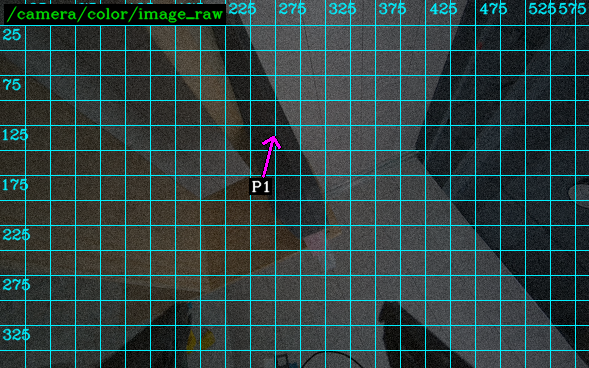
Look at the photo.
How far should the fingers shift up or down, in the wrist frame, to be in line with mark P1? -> 6.1 cm up
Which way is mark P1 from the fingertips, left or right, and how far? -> 0.8 cm left
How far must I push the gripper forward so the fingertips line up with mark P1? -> 6.1 cm
